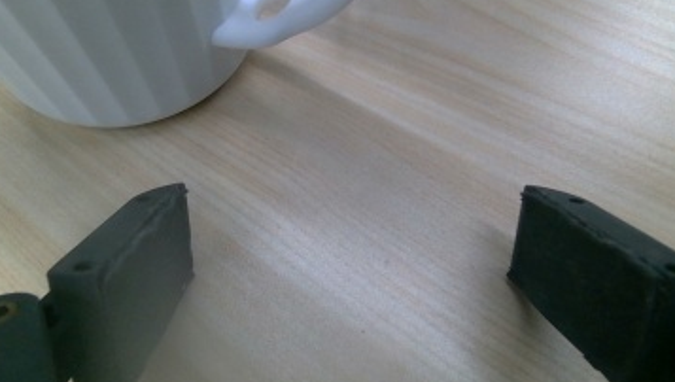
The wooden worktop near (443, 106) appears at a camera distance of 12.9 centimeters.
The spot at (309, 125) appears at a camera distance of 12.3 centimeters.
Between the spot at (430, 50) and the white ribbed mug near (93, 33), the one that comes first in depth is the white ribbed mug near (93, 33).
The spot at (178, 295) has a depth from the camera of 9.3 centimeters.
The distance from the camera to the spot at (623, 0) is 15.5 centimeters.
